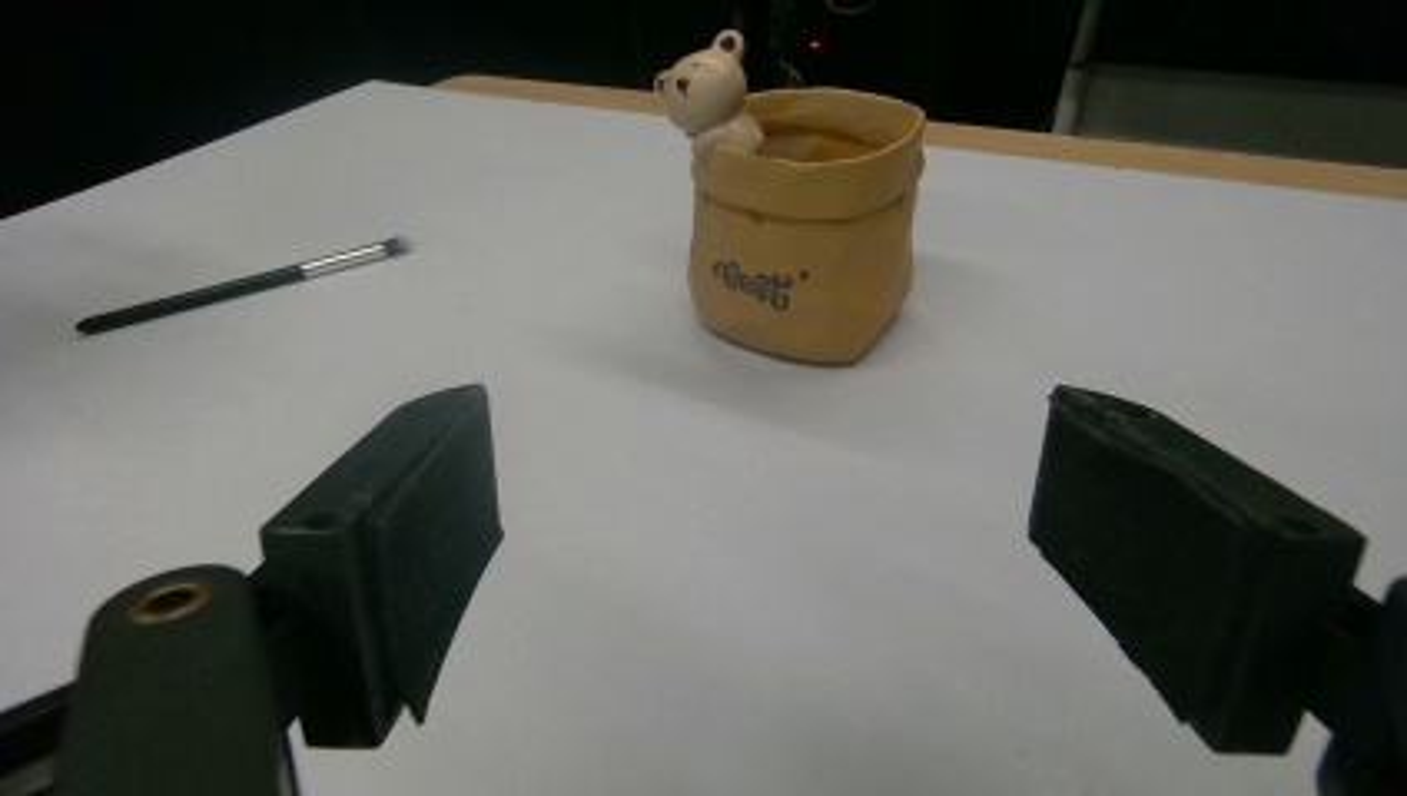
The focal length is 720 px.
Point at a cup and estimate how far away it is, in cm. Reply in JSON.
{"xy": [804, 223], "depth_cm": 22.7}
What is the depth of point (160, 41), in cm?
84.9
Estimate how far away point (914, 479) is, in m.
0.21
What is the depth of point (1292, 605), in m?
0.07
